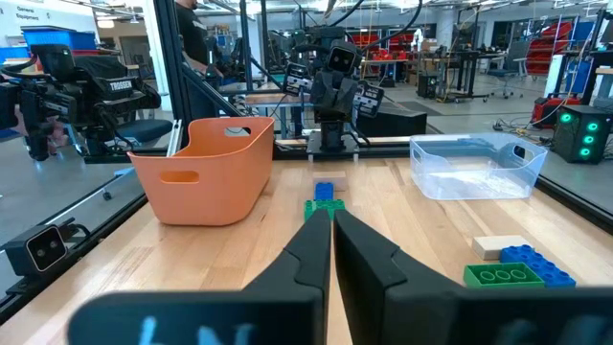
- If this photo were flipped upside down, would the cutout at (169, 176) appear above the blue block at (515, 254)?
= no
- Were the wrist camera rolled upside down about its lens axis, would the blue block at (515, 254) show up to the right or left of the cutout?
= left
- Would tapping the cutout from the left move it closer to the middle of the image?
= yes
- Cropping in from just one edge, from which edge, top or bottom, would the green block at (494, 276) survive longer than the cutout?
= top
